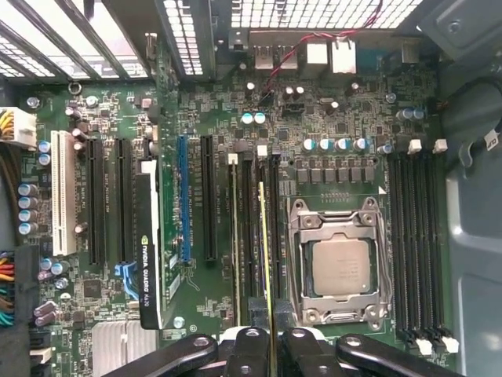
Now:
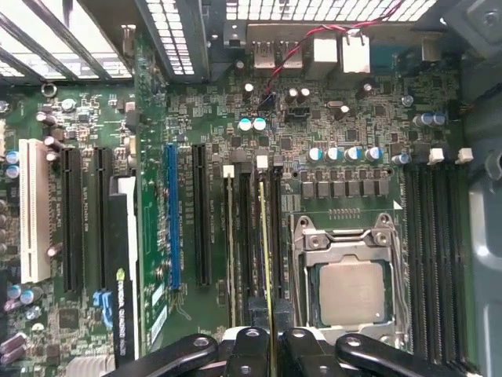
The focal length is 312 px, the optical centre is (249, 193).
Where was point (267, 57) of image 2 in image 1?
[267, 59]
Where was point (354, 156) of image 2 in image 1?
[344, 147]
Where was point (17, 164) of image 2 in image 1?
[49, 153]
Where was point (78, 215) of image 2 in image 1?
[101, 198]
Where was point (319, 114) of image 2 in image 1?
[313, 109]
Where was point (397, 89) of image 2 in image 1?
[381, 87]
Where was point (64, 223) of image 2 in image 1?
[89, 204]
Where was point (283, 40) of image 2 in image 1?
[280, 44]
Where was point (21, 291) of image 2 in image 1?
[52, 264]
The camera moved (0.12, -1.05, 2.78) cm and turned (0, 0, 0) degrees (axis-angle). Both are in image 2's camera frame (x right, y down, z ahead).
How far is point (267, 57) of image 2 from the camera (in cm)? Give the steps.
In image 1: (267, 59)
Lens distortion: small
With the camera's turn undone = (267, 59) rotated by (0, 0, 0) degrees = (267, 59)
Disparity in y = 59 − 57 = 2 px, too small to triangulate
Estimated depth ≈ 19.4 cm
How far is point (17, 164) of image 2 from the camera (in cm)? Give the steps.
In image 1: (49, 153)
Lens distortion: small
With the camera's turn undone = (49, 153) rotated by (0, 0, 0) degrees = (49, 153)
Disparity in x = 49 − 17 = 32 px
Pixels from centre = 49 − 249 = -200 px
Depth = (focal length × move right − pixels from centre × move ahead) ÷ disparity = (312 × 0.12 − (-200) × 2.78) ÷ 32 = (37.44 − (-556)) ÷ 32 = 593.44 ÷ 32 = 18.5 cm
